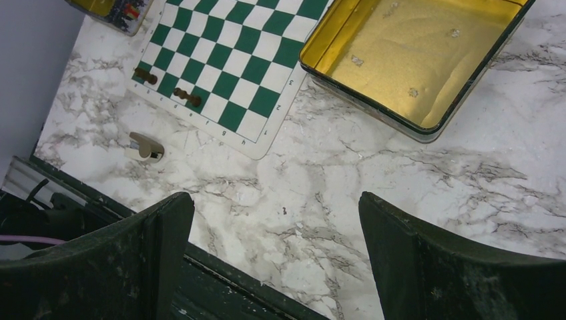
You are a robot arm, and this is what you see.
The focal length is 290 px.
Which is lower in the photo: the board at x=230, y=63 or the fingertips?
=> The fingertips are lower in the photo.
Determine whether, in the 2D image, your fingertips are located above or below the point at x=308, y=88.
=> In the 2D image, the fingertips are below the point at x=308, y=88.
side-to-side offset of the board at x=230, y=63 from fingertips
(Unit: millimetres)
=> Close to 75 millimetres to the left.
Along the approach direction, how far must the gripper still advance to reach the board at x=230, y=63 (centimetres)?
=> Estimated 31 centimetres.
